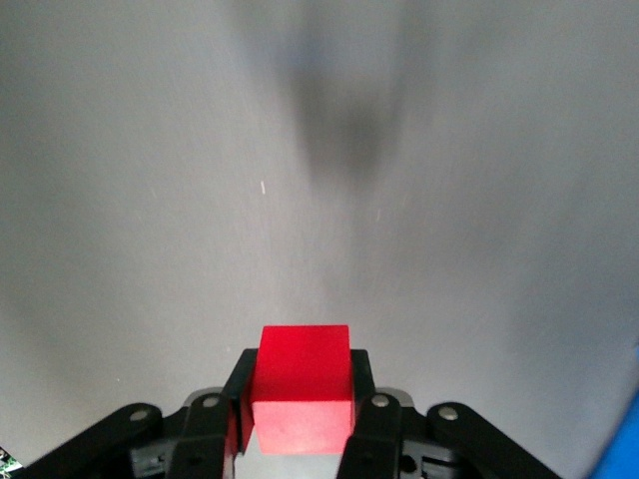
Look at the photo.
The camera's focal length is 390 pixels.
Looking through the camera, the surface at x=151, y=158 is about two hundred seven millimetres away.
Measured from the camera, the surface at x=318, y=303 is two hundred sixty-seven millimetres away.
Relative to the camera, the surface at x=295, y=395 sits at a depth of one hundred twenty-nine millimetres.
The estimated depth of the surface at x=194, y=107 from the camera is one hundred ninety-two millimetres.
Of the surface at x=601, y=173 and the surface at x=153, y=272, the camera is closer to the surface at x=601, y=173.
From the viewpoint of this photo, the surface at x=610, y=227 is two hundred thirty-two millimetres away.
Measured point to point, the surface at x=295, y=395 and the surface at x=153, y=272 are one hundred sixty-one millimetres apart.
The real-world distance between the surface at x=610, y=227 and the surface at x=601, y=173 is approximately forty millimetres.
